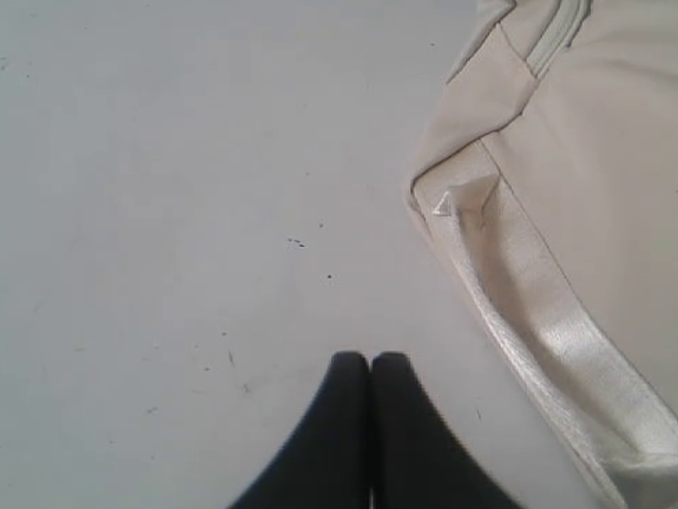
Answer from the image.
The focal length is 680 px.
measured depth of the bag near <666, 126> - 23.4 cm
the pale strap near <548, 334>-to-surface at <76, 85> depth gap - 17.5 cm
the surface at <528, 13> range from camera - 31.3 cm
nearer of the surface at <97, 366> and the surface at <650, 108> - the surface at <650, 108>
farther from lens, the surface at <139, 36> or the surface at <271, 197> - the surface at <139, 36>
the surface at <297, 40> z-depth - 45.6 cm
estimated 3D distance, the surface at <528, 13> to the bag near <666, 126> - 10.7 cm
